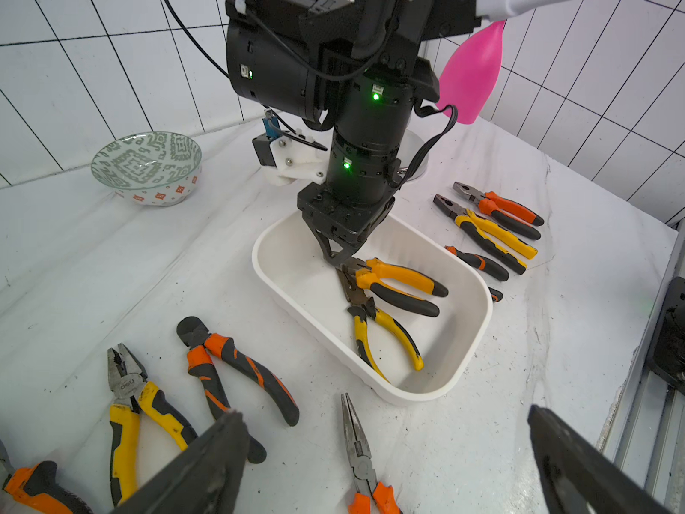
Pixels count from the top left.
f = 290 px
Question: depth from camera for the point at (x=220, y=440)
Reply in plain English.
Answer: The depth of the point at (x=220, y=440) is 87 mm.

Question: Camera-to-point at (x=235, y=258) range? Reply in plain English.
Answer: Seen from the camera, the point at (x=235, y=258) lies at a depth of 376 mm.

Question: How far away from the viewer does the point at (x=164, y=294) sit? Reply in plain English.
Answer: In camera coordinates, the point at (x=164, y=294) has a depth of 345 mm.

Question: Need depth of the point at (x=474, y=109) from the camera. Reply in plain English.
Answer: The distance from the camera to the point at (x=474, y=109) comes out to 408 mm.

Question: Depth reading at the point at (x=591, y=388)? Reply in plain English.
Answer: The point at (x=591, y=388) has a depth from the camera of 297 mm.

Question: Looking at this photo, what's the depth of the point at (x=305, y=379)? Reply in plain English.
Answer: The point at (x=305, y=379) is at a depth of 295 mm.

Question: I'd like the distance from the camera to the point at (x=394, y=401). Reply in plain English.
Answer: The point at (x=394, y=401) appears at a camera distance of 258 mm.

